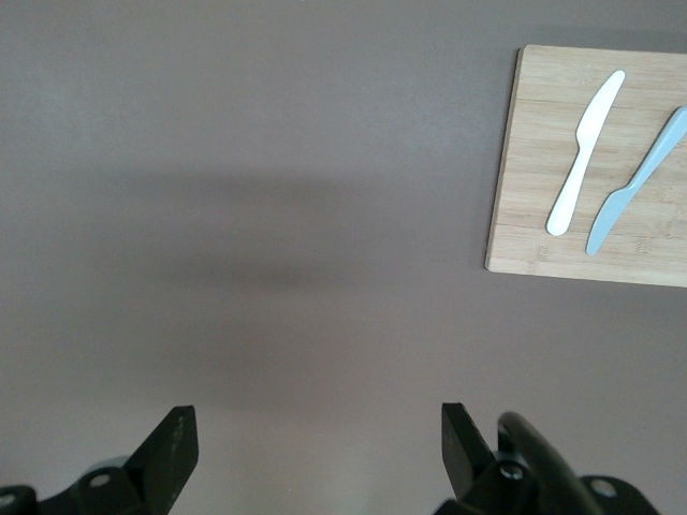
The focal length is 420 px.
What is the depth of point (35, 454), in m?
0.574
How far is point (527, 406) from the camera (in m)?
0.525
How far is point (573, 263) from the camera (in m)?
0.464
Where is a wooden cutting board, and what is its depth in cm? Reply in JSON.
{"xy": [556, 79], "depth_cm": 41.6}
